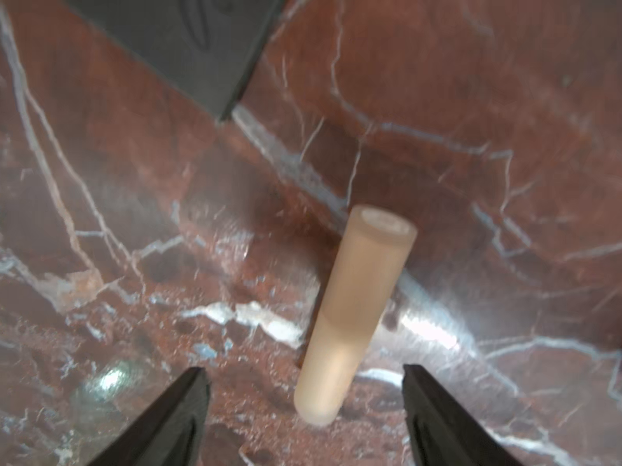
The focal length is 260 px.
The marble's position minus the fingertip position, in camera axes x right, y down, z forward, units of cm: what is it?
Answer:
-6.7, -5.1, 0.9
Using a camera-centered coordinate system with x right, y down, z forward, where is the beige tube, in cm?
Answer:
2.2, 0.1, 7.5
